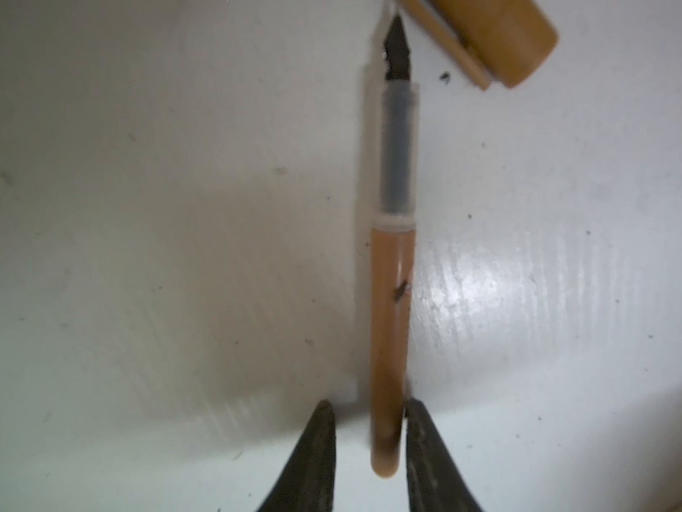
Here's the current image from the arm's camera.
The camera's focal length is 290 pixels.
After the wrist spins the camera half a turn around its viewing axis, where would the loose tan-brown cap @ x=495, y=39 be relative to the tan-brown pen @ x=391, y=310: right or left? Left
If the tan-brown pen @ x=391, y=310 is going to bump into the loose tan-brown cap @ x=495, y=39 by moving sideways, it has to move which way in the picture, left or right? Right
